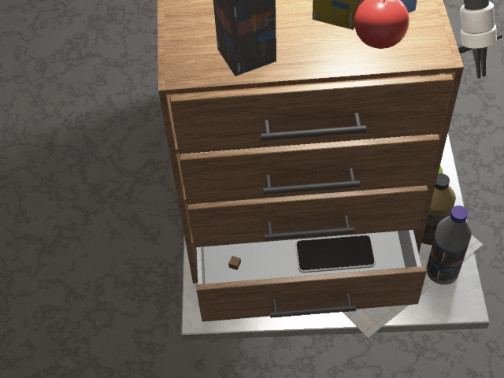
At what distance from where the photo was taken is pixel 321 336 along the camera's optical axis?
8.455 ft

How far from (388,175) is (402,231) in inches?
11.33

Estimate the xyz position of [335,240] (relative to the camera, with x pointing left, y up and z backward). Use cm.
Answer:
(-16.9, -10.5, -169.4)

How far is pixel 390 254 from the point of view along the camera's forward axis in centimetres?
168.0

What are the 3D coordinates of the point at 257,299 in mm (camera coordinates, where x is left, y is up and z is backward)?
(-11, -206, -1551)

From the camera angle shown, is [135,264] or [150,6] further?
[150,6]

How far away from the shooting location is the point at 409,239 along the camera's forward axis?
1601 mm

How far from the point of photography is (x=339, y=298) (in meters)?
1.572

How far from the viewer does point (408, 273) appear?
4.971ft

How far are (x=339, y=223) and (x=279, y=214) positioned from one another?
0.116 metres

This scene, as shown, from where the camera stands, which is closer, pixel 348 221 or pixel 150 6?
pixel 348 221

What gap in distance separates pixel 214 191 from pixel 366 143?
268 mm

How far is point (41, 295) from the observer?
2696mm

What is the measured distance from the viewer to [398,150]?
4.446 ft

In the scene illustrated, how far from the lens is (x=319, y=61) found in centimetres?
124.4

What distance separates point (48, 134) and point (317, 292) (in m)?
1.833

